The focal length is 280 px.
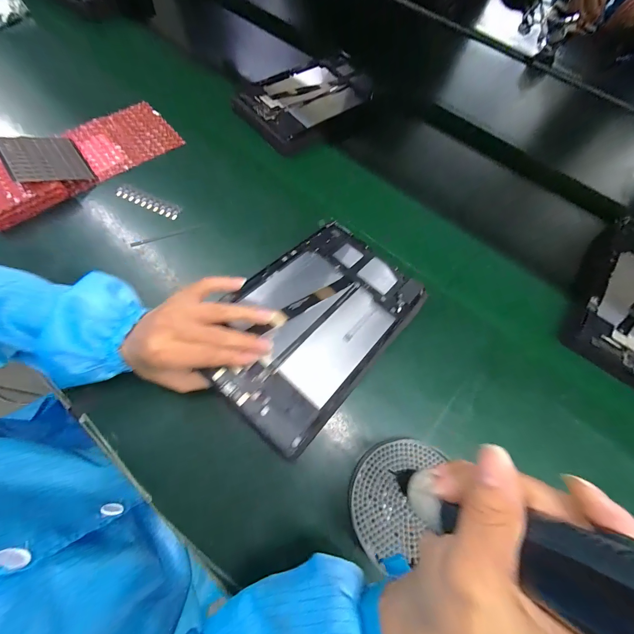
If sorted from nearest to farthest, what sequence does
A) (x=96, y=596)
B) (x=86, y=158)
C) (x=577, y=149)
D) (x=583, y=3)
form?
(x=96, y=596), (x=86, y=158), (x=583, y=3), (x=577, y=149)

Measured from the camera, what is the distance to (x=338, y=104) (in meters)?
0.483

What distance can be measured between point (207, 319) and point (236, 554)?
0.226 metres

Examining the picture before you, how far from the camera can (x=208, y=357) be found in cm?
24.0

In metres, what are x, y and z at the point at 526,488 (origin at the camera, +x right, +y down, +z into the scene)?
(0.102, 0.084, 0.139)

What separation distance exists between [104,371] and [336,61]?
0.648 meters

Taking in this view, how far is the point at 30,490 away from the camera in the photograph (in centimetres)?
24.9

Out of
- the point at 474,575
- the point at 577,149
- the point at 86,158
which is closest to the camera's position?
the point at 474,575

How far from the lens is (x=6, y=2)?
55.2cm

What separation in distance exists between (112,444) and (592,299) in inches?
22.87

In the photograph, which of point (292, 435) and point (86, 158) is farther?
point (86, 158)

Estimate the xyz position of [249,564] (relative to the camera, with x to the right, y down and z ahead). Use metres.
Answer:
(-0.063, 0.232, 0.266)

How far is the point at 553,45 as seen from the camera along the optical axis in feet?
2.074

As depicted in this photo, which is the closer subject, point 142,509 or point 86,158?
point 142,509

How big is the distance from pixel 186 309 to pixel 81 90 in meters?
0.699

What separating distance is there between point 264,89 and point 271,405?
0.526 meters

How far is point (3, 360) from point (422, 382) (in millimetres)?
444

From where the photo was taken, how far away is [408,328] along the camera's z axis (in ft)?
1.137

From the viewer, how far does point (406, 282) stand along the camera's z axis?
0.340 m

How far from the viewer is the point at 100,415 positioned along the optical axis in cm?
29.7

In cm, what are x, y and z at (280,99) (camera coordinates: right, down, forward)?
(-6.2, -37.0, 48.3)

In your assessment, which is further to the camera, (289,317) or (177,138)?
(177,138)

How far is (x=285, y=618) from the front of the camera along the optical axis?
20.0cm
